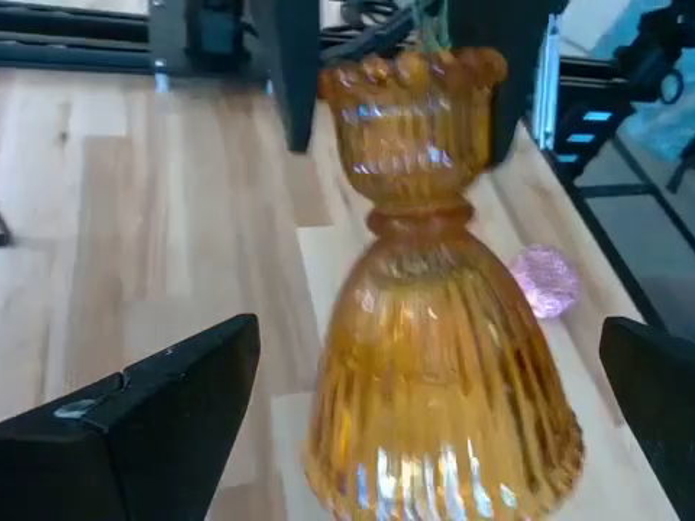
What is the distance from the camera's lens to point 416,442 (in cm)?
9.1

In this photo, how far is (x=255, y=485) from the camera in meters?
0.294

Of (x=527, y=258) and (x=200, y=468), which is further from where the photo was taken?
(x=527, y=258)

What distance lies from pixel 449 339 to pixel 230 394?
4.5 cm

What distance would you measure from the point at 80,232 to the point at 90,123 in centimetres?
12.4

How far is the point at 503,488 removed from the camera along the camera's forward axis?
0.296ft

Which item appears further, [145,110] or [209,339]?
[145,110]

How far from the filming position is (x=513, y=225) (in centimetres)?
47.6

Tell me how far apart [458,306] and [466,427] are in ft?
0.078

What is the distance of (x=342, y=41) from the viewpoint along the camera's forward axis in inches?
21.55

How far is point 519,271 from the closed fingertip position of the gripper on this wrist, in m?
0.316

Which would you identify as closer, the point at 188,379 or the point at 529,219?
the point at 188,379

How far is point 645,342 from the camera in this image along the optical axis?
8.6 centimetres

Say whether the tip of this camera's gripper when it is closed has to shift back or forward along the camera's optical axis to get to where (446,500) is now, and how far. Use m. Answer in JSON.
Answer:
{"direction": "back", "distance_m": 0.018}

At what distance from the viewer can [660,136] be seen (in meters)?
2.266

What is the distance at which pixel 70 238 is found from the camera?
0.370 meters

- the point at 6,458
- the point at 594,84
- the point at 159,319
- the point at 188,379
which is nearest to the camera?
the point at 6,458

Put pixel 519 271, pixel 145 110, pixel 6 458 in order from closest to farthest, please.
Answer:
1. pixel 6 458
2. pixel 519 271
3. pixel 145 110

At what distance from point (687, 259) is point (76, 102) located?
225.0 cm

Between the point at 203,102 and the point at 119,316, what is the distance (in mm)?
247

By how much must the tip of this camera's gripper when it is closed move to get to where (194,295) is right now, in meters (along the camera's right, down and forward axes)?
(-0.133, 0.006, 0.254)

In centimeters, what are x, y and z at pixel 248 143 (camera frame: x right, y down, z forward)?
(-9.5, -11.3, 46.6)

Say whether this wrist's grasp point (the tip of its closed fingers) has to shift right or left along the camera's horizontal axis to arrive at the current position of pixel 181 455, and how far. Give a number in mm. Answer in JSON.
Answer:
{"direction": "left", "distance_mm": 47}

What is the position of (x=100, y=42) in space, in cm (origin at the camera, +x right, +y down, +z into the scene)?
(-24.5, -21.7, 49.1)

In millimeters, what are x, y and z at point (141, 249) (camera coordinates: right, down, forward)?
(-158, -8, 376)

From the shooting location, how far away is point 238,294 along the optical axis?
37.0 cm

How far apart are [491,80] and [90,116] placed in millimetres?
451
